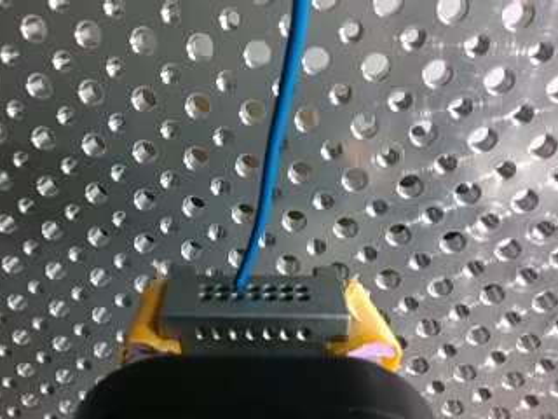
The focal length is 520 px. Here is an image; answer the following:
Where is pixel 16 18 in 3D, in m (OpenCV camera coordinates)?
(-0.092, -0.067, 0.182)

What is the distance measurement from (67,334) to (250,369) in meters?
0.188

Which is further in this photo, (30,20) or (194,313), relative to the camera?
(30,20)

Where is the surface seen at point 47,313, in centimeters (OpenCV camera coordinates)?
(-10.6, 4.8, 23.5)

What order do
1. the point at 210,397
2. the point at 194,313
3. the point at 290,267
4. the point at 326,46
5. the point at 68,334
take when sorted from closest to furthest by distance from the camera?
the point at 210,397 → the point at 194,313 → the point at 326,46 → the point at 290,267 → the point at 68,334

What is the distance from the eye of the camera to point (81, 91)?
191mm

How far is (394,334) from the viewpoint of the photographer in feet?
0.732

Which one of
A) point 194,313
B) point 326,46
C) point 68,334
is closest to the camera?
point 194,313

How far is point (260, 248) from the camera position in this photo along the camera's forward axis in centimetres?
21.1

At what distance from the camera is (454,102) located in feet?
0.613

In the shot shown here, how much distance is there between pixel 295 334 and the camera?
4.55 inches

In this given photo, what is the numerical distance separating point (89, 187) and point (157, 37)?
0.066m

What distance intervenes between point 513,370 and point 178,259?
5.83 inches

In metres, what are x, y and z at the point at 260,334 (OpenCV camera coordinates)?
(-0.004, 0.028, 0.115)

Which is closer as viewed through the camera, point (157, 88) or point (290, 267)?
point (157, 88)

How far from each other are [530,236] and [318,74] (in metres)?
0.099

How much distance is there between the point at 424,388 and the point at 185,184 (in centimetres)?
13.7

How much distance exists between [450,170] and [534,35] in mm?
49

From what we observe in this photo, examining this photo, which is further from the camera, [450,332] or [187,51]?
[450,332]

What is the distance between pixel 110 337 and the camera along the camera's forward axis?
0.237 m

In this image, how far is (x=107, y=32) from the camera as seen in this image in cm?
18.2

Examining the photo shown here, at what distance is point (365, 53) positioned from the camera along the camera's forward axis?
0.586ft

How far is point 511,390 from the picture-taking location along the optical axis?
23.0cm
